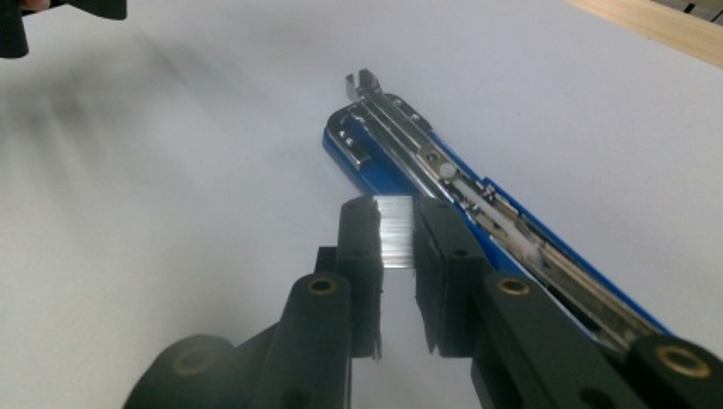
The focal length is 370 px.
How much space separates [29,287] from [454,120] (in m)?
0.258

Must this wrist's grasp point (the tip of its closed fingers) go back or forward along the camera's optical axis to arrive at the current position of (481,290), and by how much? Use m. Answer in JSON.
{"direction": "back", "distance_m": 0.043}

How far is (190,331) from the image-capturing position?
171mm

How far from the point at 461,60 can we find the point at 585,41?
99 millimetres

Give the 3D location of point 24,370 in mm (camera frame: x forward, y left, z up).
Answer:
(165, 150, -74)

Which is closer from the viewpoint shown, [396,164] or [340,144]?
[396,164]

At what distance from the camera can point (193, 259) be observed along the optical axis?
0.193 meters

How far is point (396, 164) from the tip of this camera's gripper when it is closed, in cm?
8.7

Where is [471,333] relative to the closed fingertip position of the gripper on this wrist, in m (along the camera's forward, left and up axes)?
(-0.039, -0.013, -0.019)

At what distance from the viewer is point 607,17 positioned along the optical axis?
336 mm

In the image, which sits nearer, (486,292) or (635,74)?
(486,292)

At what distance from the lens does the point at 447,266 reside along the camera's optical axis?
7.2 centimetres

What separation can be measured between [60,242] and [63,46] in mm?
238

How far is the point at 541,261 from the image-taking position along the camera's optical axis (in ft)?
0.472

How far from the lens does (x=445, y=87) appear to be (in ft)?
0.866

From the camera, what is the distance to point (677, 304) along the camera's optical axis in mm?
163

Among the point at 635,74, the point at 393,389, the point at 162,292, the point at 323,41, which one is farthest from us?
the point at 323,41

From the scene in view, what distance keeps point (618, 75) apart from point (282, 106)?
0.781 ft

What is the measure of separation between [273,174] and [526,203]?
14.6cm

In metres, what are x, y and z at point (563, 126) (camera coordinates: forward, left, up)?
(0.233, -0.128, 0.049)

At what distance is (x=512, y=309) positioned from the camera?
0.203 ft

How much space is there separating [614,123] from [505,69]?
0.272 ft

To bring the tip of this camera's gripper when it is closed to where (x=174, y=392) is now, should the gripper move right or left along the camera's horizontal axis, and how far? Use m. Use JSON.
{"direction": "left", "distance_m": 0.034}

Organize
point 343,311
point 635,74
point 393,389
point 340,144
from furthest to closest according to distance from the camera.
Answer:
point 635,74, point 340,144, point 393,389, point 343,311

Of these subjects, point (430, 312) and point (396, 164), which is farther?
point (396, 164)

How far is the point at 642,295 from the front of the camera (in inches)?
6.55

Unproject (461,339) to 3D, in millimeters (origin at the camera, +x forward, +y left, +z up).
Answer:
(75, -20, -28)
